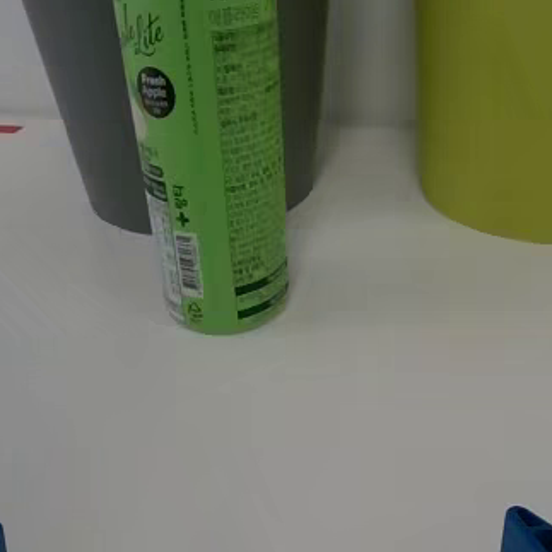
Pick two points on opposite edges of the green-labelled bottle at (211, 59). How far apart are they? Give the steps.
Physical size ≈ 6.2 cm
Edge pixels: (123, 69), (279, 53)
Size in the image = √((279 − 123)² + (69 − 53)²) = 157 px
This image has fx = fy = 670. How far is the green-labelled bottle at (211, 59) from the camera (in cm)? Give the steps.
Distance = focal length × physical size ÷ size in the image = 670 × 6.2 ÷ 157 = 26.5 cm
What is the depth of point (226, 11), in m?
0.239
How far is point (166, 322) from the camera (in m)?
0.336
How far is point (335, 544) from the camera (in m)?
0.225
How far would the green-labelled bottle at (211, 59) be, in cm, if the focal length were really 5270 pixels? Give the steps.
Distance = focal length × physical size ÷ size in the image = 5270 × 6.2 ÷ 157 = 208.1 cm
